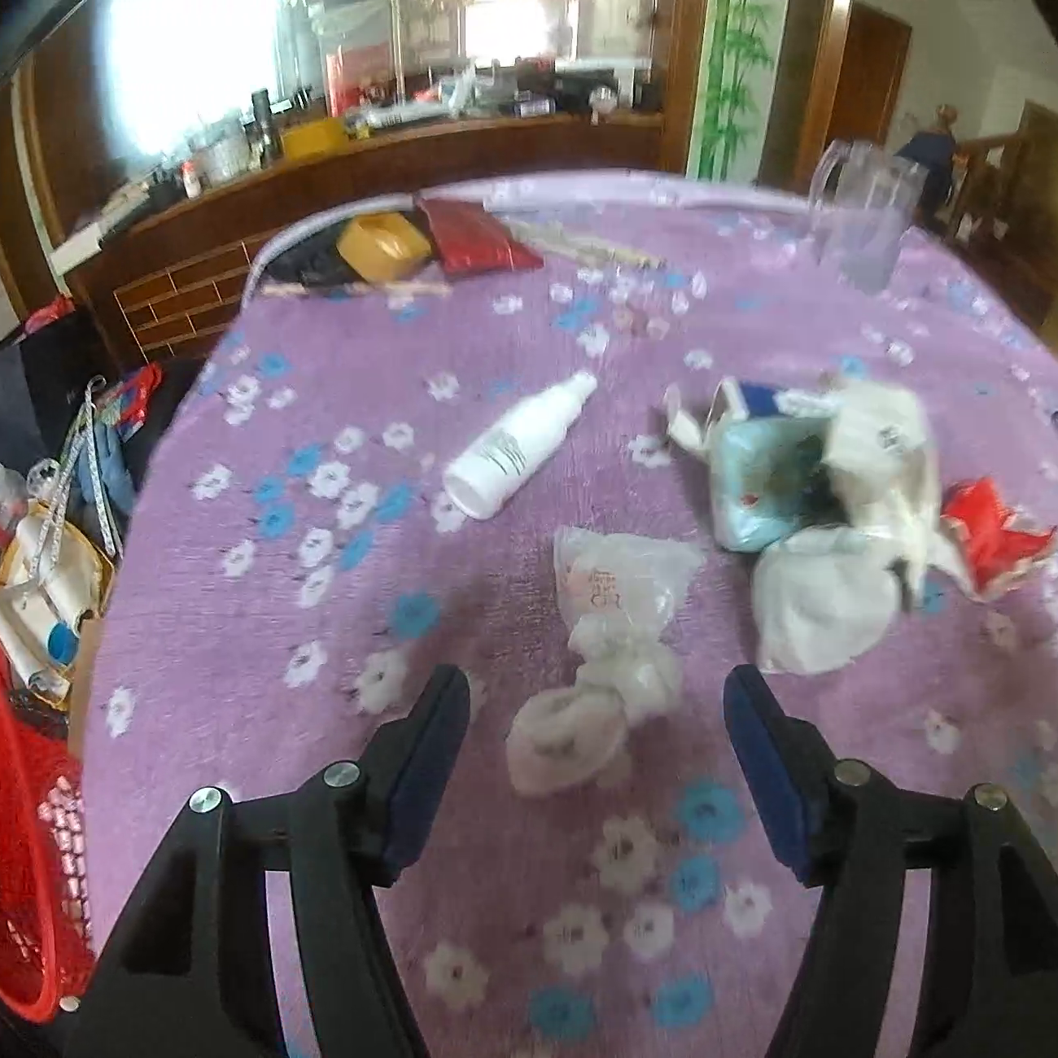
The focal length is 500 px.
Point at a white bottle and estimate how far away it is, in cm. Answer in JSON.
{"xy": [481, 479], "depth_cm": 20.2}
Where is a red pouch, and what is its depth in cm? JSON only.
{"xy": [472, 244], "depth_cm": 35.0}
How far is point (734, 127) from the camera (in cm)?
69.1
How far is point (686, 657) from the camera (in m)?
0.19
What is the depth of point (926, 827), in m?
0.06
